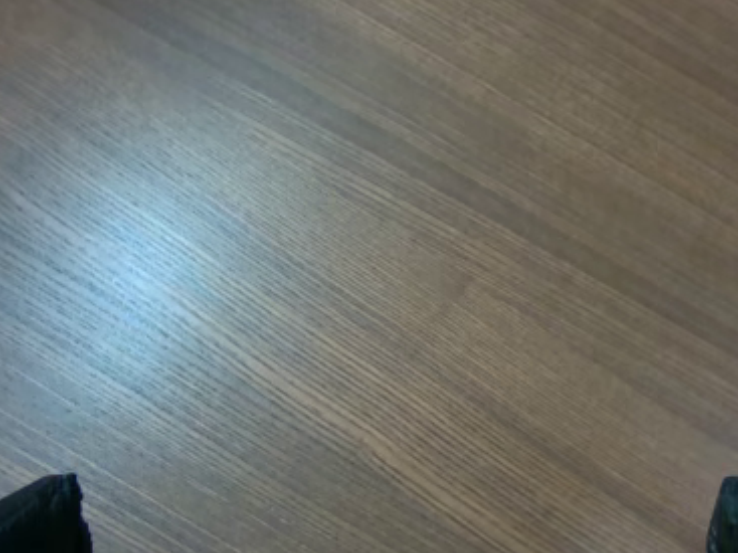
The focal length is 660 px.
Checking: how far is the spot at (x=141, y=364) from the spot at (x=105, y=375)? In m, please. ~0.015 meters
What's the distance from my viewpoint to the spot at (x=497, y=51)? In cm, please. ~35.8 centimeters
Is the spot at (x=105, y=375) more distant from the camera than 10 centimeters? Yes
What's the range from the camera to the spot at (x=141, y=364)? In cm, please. ~29.0 centimeters
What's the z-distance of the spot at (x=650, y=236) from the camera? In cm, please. ~33.4 centimeters
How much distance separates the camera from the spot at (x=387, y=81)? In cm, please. ~34.5 centimeters
